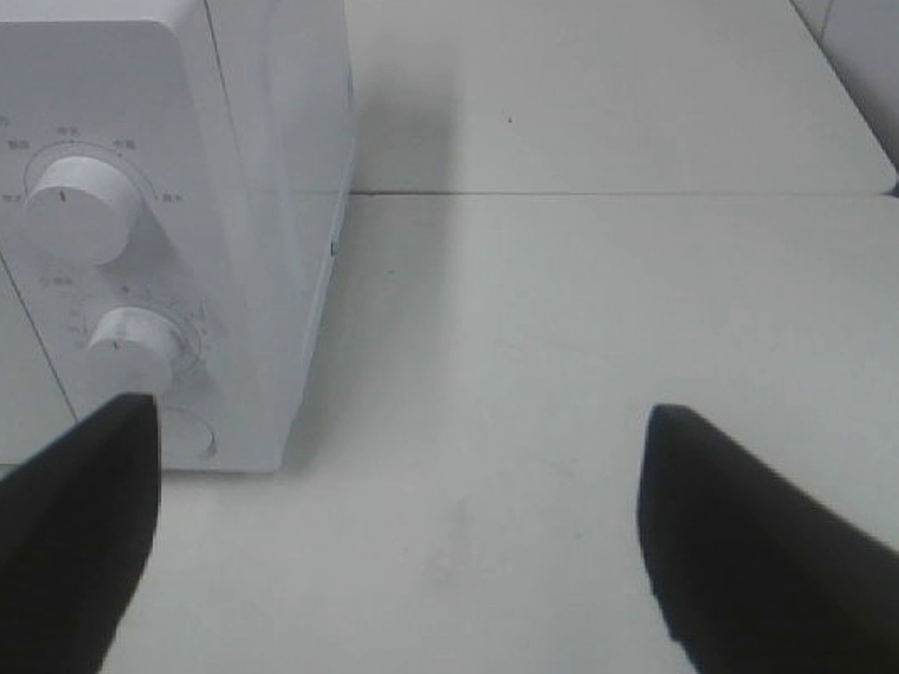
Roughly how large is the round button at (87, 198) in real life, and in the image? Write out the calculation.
True span ≈ 4.0 cm
Edge pixels: (59, 256), (106, 162)
Span in pixels = sqrt((106 - 59)^2 + (256 - 162)^2) = 105 px
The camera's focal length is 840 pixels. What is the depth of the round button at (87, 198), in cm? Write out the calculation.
Distance from the camera = focal length * true span / span in pixels = 840 * 4.0 / 105 = 32.0 cm
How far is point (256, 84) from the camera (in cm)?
36.2
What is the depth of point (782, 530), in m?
0.087
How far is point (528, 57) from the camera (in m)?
0.750
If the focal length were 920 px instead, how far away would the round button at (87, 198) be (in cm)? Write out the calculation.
Distance from the camera = focal length * true span / span in pixels = 920 * 4.0 / 105 = 35.0 cm
